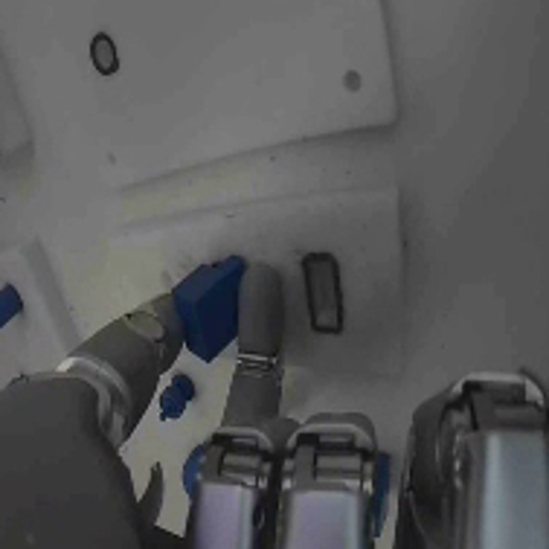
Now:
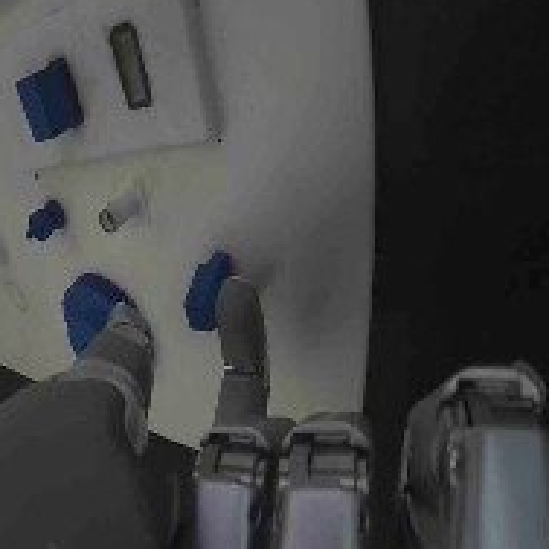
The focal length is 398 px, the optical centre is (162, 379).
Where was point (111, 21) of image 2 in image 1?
[307, 247]
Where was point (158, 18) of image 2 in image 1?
[367, 260]
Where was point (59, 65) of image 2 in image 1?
[233, 275]
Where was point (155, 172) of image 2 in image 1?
[320, 379]
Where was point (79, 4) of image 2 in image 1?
[267, 218]
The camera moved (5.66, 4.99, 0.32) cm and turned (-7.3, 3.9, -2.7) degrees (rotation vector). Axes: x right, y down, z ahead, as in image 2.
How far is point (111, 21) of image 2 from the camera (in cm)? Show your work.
In image 1: (307, 247)
Lens distortion: too large to triangulate
Depth: about 11.2 cm
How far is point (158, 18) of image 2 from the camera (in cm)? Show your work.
In image 1: (367, 260)
Lens distortion: too large to triangulate
Depth: about 10.4 cm
